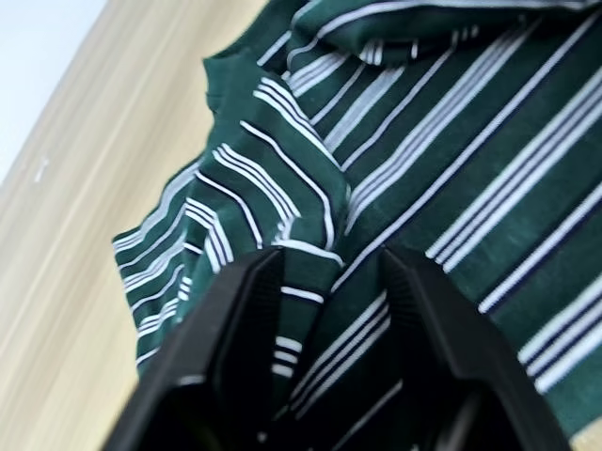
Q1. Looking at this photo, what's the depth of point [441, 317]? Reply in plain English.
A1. Looks like 2.4in.

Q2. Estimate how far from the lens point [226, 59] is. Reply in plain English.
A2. 7.2in or so.

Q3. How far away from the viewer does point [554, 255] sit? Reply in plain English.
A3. Around 3.1in.

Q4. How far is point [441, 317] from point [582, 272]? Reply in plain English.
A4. My estimate is 1.9in.

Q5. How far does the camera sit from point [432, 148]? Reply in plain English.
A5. Roughly 4.1in.

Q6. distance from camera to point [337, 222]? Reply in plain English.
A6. It's roughly 4.2in from the lens.

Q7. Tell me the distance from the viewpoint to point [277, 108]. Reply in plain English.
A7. Depth: 5.6in.

